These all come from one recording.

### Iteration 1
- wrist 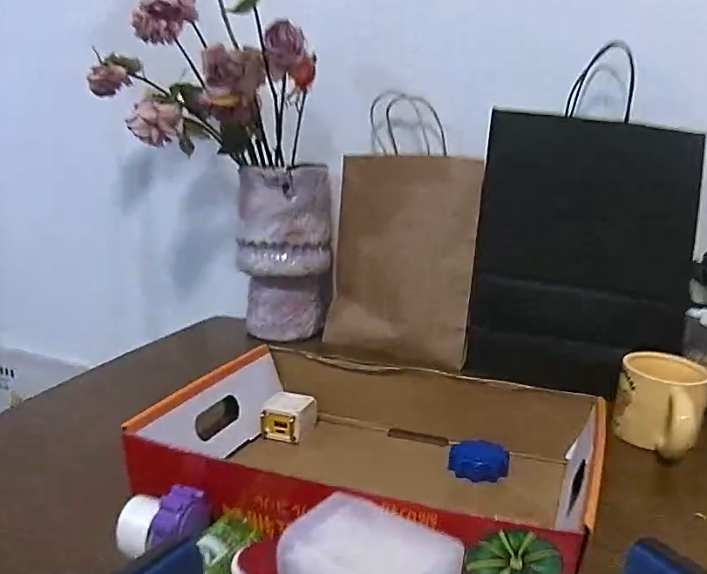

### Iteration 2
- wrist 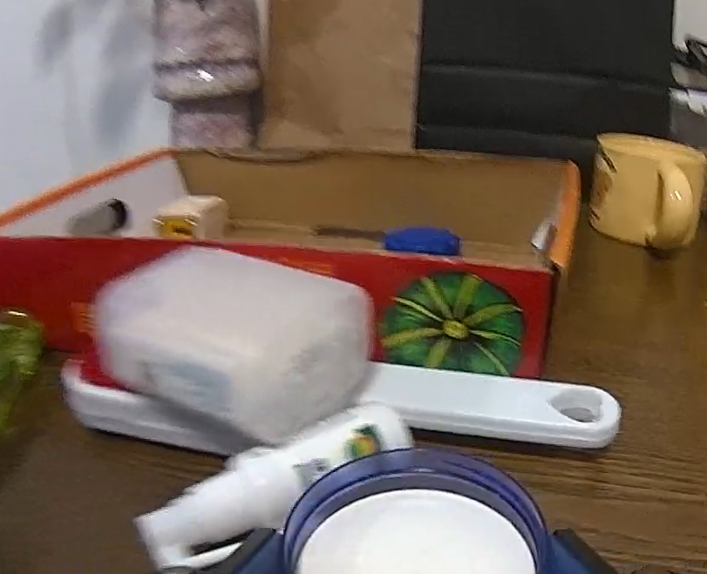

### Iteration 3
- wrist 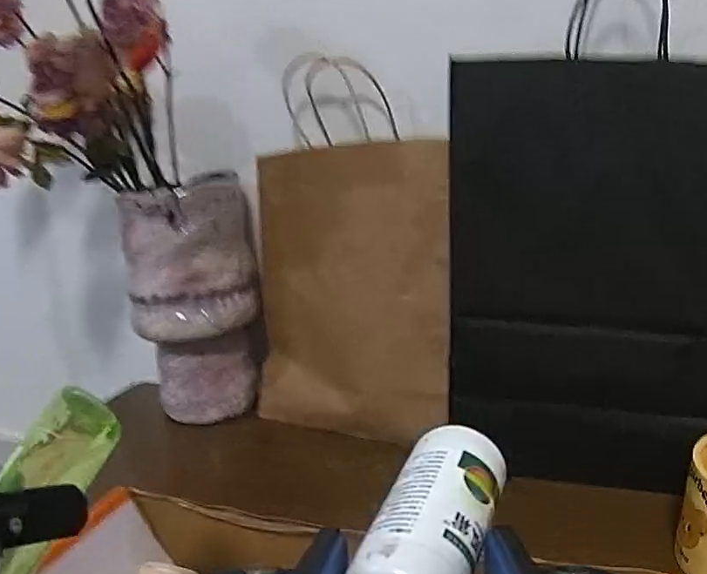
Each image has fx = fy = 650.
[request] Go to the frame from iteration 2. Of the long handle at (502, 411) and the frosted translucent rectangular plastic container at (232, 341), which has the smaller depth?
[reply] The frosted translucent rectangular plastic container.
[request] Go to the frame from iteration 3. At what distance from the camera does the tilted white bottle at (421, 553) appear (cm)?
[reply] About 12.2 cm.
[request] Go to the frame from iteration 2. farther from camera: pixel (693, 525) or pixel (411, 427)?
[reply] Pixel (411, 427).
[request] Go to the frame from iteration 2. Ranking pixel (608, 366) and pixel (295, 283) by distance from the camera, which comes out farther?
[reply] Pixel (608, 366).
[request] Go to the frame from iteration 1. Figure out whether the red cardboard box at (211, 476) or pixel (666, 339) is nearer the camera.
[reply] The red cardboard box at (211, 476).
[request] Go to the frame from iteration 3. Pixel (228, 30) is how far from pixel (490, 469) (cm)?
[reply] About 60.7 cm.
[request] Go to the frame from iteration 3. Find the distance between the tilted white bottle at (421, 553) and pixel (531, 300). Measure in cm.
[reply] About 36.9 cm.
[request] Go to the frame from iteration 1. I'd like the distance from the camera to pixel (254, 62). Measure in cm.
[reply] About 74.8 cm.
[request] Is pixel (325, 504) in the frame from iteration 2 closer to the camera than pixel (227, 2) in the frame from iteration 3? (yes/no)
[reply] Yes.
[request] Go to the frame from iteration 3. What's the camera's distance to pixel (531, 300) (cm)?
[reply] About 46.9 cm.
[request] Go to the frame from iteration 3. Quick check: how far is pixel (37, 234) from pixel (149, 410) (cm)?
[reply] About 34.6 cm.
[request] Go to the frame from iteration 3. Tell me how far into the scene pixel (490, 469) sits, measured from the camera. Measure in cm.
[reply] About 15.3 cm.
